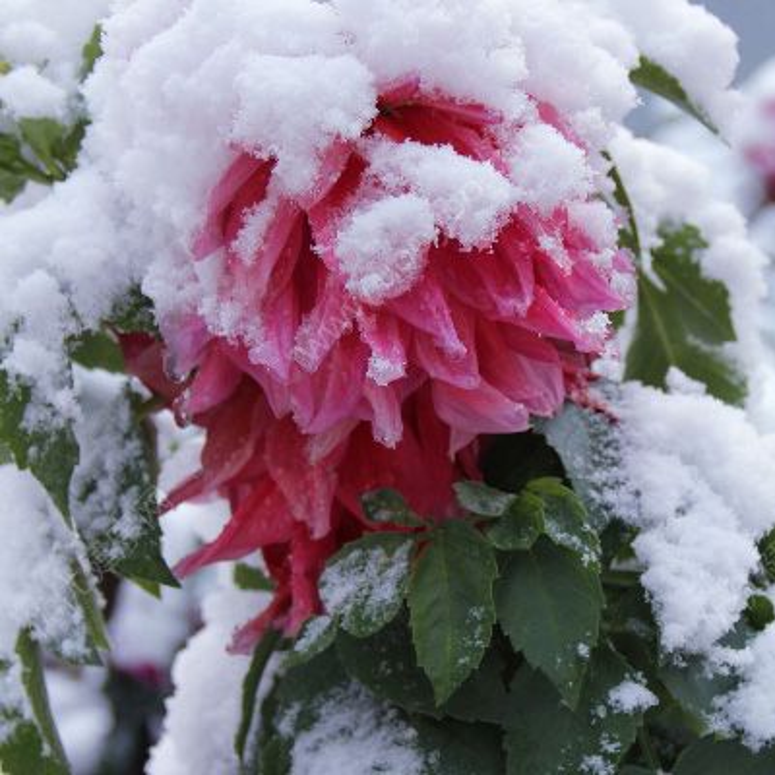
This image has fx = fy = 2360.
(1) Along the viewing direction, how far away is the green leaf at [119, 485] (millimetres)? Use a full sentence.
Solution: The green leaf at [119, 485] sits 686 millimetres from the camera.
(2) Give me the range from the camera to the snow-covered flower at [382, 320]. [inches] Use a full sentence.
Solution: Measured from the camera, the snow-covered flower at [382, 320] is 24.5 inches away.
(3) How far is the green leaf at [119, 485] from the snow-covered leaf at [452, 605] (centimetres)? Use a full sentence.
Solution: The distance of the green leaf at [119, 485] from the snow-covered leaf at [452, 605] is about 11.4 centimetres.
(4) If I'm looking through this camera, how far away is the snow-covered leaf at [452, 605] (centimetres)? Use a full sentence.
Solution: The snow-covered leaf at [452, 605] has a depth from the camera of 63.9 centimetres.
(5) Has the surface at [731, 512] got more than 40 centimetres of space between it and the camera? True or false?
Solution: true
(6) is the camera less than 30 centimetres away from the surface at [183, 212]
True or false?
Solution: false
